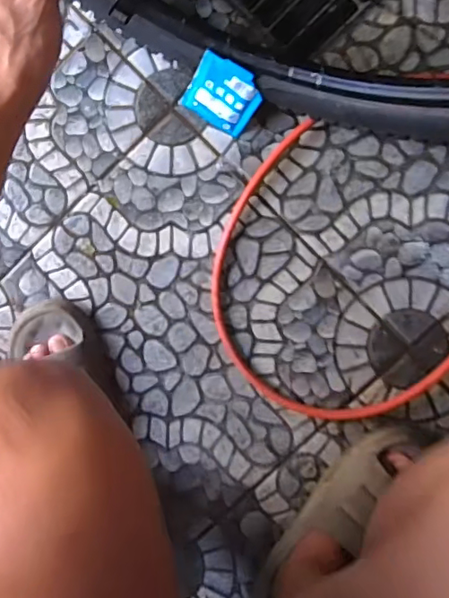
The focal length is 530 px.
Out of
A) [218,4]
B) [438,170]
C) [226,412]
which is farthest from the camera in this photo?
[226,412]

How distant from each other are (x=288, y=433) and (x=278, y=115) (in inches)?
15.38

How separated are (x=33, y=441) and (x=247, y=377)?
1.552 feet

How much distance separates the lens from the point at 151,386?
0.713 meters

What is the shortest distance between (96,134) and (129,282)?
194mm

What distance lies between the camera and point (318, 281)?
26.61 inches

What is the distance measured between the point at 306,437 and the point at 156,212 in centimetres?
32.9

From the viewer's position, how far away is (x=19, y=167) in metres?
0.636

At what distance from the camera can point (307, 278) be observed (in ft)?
2.215

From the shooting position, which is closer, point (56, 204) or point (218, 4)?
point (218, 4)

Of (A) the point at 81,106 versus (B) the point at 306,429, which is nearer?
(A) the point at 81,106

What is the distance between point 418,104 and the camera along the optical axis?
46.8 cm

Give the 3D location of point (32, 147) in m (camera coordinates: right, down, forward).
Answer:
(-0.245, -0.193, 0.627)

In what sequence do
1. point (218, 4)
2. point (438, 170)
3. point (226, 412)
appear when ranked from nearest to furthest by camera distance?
point (218, 4) → point (438, 170) → point (226, 412)

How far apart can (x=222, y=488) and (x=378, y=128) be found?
18.80 inches

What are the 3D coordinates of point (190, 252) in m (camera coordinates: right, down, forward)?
(-0.044, -0.064, 0.667)

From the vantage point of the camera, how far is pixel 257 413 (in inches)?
28.22

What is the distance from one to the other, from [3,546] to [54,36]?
29.1 centimetres

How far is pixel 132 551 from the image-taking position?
0.282 meters

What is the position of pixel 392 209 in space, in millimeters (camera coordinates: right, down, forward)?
(200, -114, 653)

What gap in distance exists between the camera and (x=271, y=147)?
633mm

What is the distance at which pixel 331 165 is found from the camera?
2.096ft
